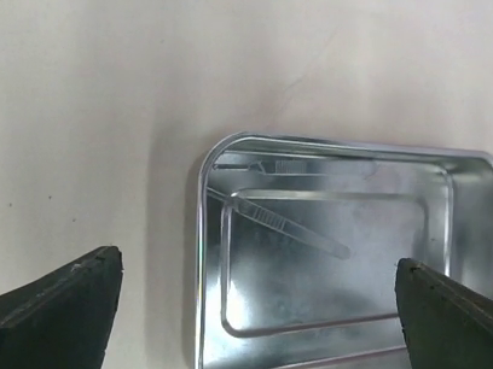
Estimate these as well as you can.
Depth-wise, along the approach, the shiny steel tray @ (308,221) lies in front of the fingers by 117mm.
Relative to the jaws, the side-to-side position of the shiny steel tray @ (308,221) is 32mm right.
